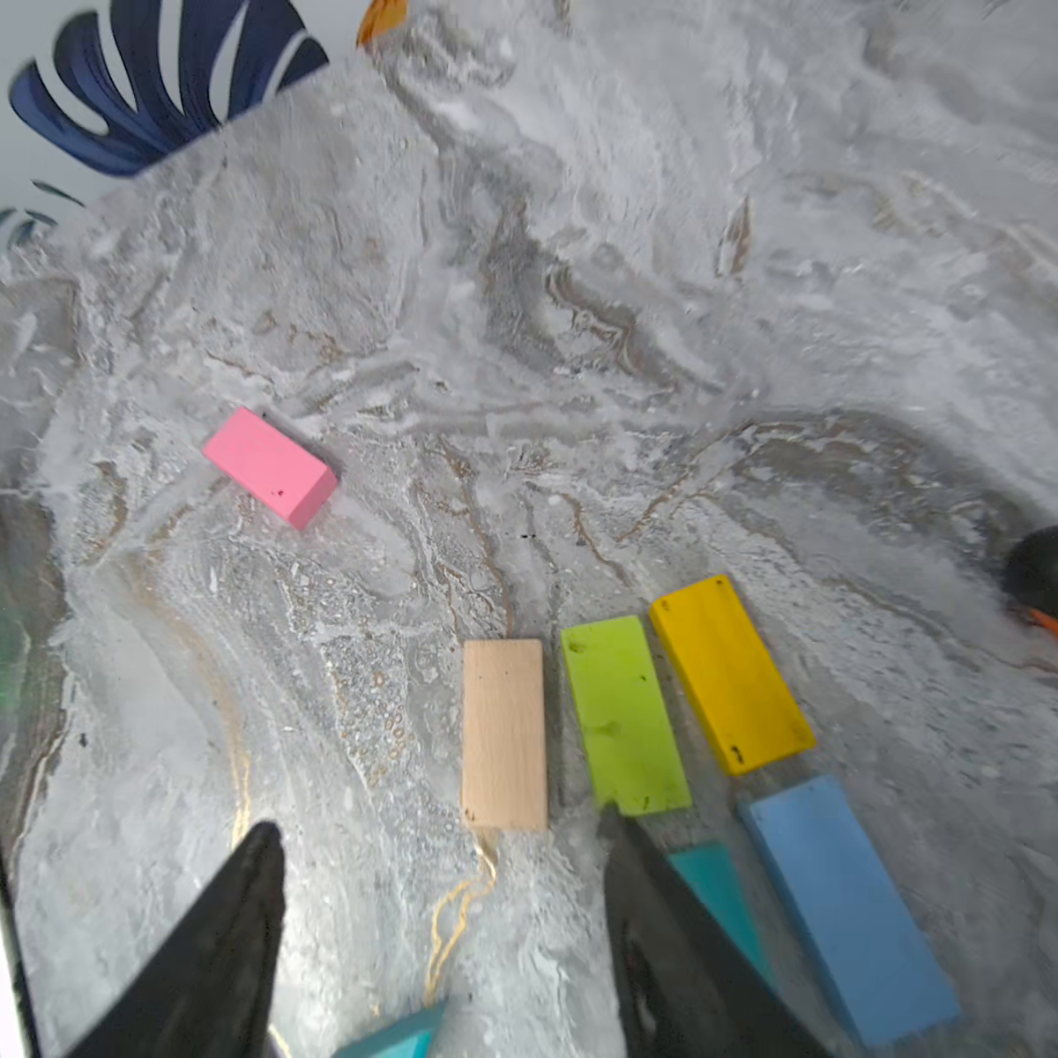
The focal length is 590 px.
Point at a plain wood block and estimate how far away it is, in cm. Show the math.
Position in the image: (503, 732)
Edge pixels: (462, 734), (547, 734)
Span in pixels = 547 - 462 = 85 px
Physical span ≈ 3.0 cm
Depth = focal length · physical span / span in pixels = 590 · 3.0 / 85 = 20.8 cm
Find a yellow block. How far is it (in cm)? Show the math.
Position in the image: (730, 674)
Edge pixels: (687, 696), (770, 656)
Span in pixels = √((770 - 687)² + (696 - 656)²) = 92 px
Physical span ≈ 3.2 cm
Depth = focal length · physical span / span in pixels = 590 · 3.2 / 92 = 20.5 cm
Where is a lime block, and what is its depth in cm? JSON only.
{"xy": [625, 714], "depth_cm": 20.4}
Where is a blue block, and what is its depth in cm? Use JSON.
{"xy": [845, 907], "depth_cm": 17.6}
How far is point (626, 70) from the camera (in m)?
0.356
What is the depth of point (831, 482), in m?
0.238
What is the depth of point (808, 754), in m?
0.204
